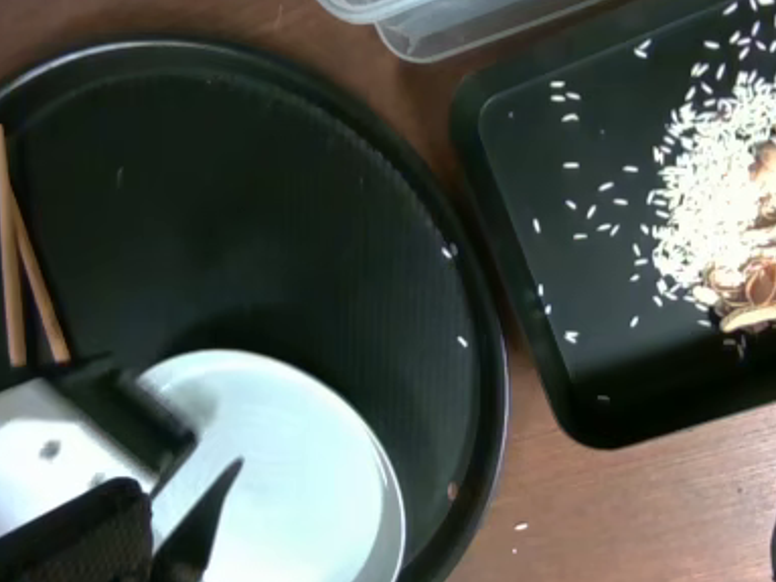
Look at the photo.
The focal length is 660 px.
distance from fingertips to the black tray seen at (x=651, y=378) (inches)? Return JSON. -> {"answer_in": 10.3}
